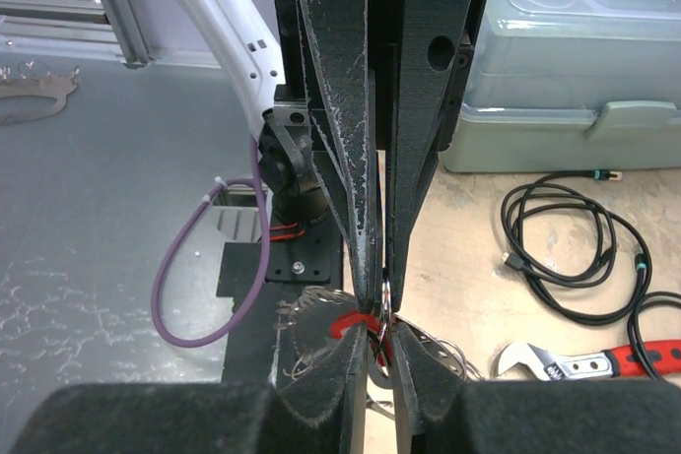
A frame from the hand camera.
Would the red-handled adjustable wrench seen at [674, 356] remain out ahead of the end effector after it moves 8.4 centimeters forward? Format: JSON
=> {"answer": true}
What lateral offset do the fingertips have to make up to be aligned with the red-handled adjustable wrench seen at [674, 356], in centimeters? Format: JSON Positive means right.
=> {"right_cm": 30.9}
